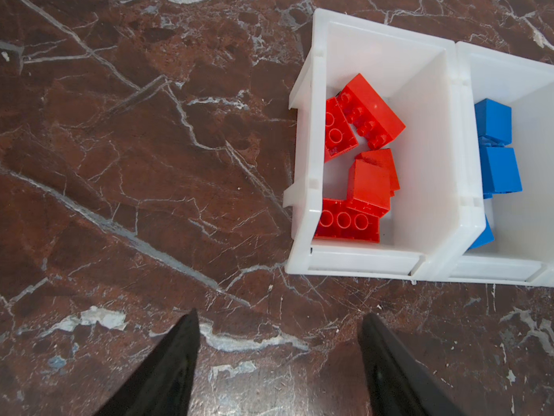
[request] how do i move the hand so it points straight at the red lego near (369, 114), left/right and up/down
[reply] right by 8.1 cm, up by 2.7 cm
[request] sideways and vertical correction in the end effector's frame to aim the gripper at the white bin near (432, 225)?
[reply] right by 12.0 cm, down by 3.7 cm
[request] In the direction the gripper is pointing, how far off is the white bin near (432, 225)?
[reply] approx. 10.8 cm
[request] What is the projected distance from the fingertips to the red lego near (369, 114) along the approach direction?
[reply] approx. 17.5 cm
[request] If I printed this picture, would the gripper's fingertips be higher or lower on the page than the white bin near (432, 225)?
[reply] lower
